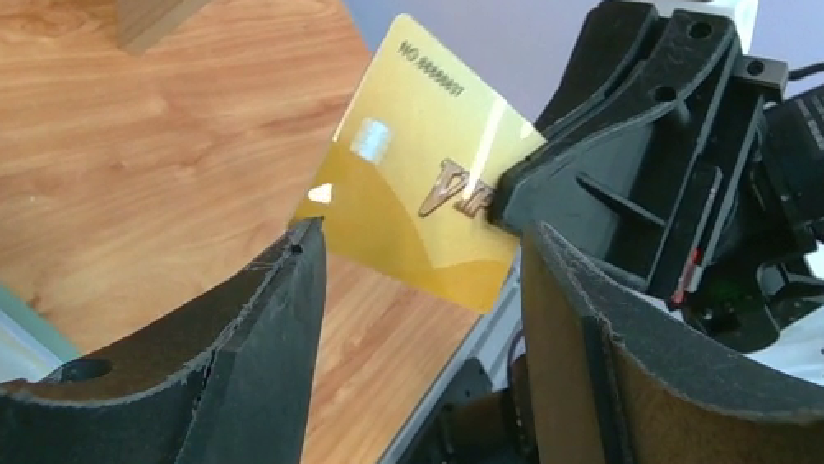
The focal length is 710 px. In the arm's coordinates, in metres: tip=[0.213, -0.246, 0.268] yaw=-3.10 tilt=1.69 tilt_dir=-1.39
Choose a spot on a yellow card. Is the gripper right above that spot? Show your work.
Yellow card: at (431, 135)
Spot straight below the gripper: left of the image
Offset right in the image ~ -0.002 m
Offset up in the image ~ 0.028 m
Image right, in the arm's axes = (cos(yaw), sin(yaw)) = (cos(-3.10), sin(-3.10)) = (-0.999, -0.042)
Image up, in the arm's axes = (-sin(yaw), cos(yaw)) = (0.042, -0.999)
Move = offset right * image right + offset up * image up = -0.002 * (-0.999, -0.042) + 0.028 * (0.042, -0.999) = (0.003, -0.028) m
Goal = tip + move = (0.213, -0.246) + (0.003, -0.028) = (0.216, -0.274) m
Length of the move = sqrt(0.003**2 + (-0.028)**2) = 0.028 m
Lined up (within 0.02 m)? 0.028 >= 0.02, so no
